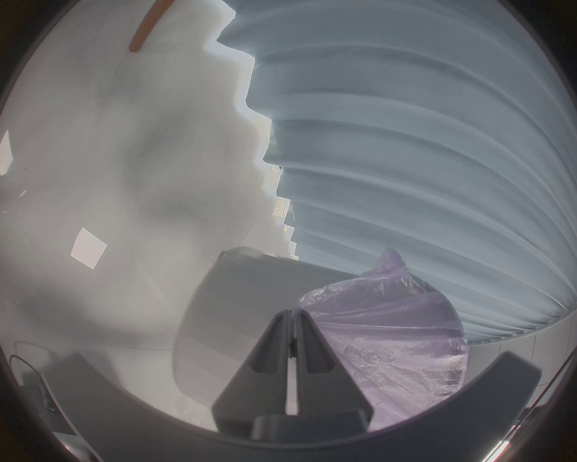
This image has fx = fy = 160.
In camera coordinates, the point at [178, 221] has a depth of 35 cm.
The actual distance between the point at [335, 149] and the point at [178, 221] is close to 48 cm.
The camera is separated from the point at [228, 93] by 34 cm.
